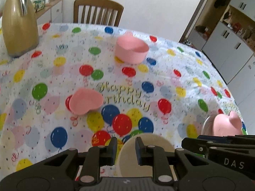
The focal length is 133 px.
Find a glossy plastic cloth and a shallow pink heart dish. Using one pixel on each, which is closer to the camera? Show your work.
Glossy plastic cloth: pixel (154, 100), depth ≈ 35.9 cm
Shallow pink heart dish: pixel (86, 103), depth ≈ 28.1 cm
Compare the depths: 28.1 < 35.9
Answer: shallow pink heart dish
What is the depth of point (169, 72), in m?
0.452
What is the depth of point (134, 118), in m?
0.310
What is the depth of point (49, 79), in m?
0.310
